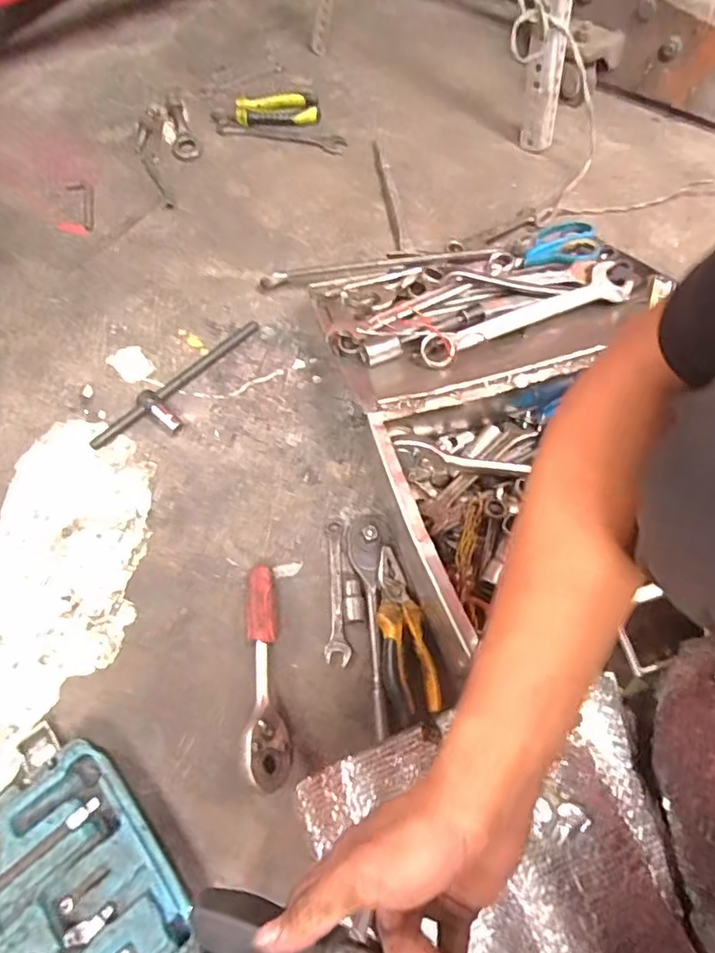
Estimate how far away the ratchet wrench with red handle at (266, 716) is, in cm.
51.2
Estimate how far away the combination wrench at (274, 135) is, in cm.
89.1
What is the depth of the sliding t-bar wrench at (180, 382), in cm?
65.9
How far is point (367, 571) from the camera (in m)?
0.517
